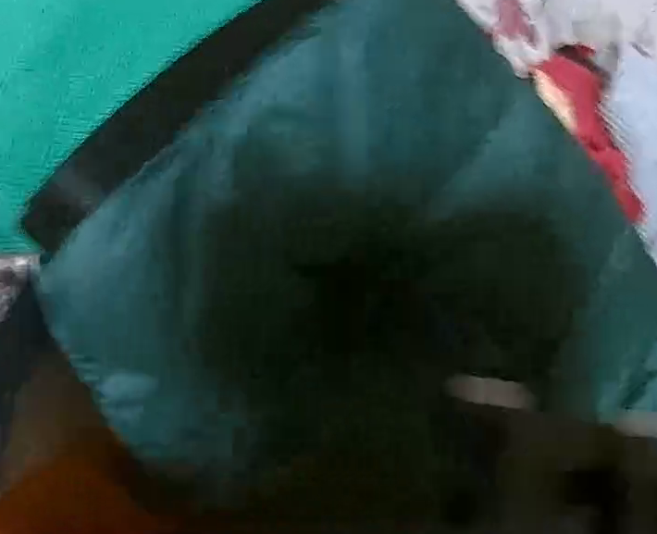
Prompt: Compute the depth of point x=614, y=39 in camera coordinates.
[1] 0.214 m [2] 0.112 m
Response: [1] 0.214 m

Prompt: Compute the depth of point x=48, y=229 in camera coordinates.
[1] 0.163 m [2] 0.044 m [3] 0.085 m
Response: [3] 0.085 m

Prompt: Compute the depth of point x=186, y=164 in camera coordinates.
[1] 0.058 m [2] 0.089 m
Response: [2] 0.089 m

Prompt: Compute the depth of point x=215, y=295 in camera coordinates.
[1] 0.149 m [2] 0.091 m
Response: [2] 0.091 m

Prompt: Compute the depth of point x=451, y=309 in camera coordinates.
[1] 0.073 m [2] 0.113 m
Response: [2] 0.113 m

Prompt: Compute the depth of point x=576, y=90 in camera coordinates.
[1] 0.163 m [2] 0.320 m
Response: [1] 0.163 m

